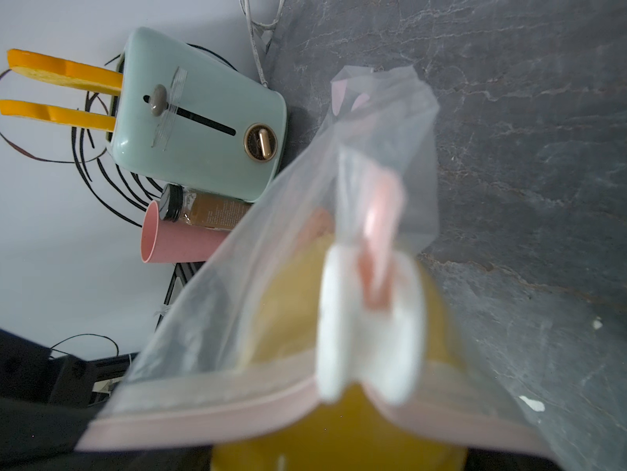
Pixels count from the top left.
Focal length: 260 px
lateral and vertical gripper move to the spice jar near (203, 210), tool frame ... left 17.3 cm, down 3.4 cm
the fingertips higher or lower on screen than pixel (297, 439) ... higher
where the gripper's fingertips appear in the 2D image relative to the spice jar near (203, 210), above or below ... below
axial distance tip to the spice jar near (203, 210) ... 24.0 cm
